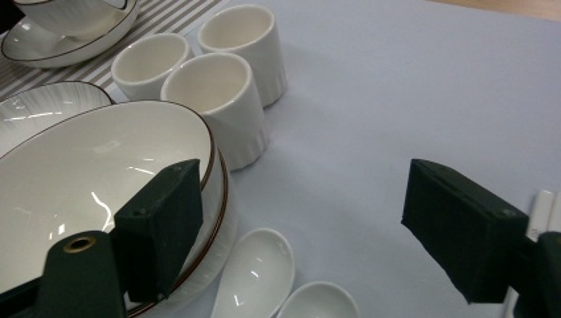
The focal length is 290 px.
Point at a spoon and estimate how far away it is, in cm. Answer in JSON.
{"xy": [320, 301], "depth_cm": 15.3}
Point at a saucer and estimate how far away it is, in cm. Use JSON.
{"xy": [40, 49], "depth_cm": 38.2}
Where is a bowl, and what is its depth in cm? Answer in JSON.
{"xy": [78, 168], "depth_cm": 16.9}
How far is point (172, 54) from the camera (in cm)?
24.6
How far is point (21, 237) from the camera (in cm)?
14.4
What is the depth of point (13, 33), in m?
0.383
